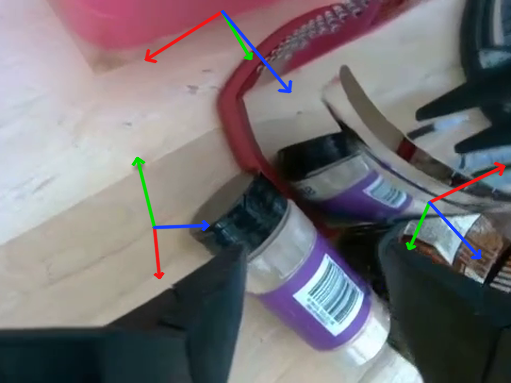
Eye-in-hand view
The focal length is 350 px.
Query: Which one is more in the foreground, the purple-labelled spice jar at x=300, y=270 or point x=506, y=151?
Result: Point x=506, y=151.
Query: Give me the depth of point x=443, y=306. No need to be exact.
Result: 3 in.
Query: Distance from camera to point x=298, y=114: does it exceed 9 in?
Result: No.
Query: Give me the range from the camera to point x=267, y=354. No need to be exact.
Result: 8 in.
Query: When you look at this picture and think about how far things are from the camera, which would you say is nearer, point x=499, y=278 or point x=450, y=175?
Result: Point x=450, y=175.
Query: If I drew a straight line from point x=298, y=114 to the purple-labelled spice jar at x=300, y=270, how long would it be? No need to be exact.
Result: 3 in.
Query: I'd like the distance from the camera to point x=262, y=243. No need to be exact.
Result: 6 in.
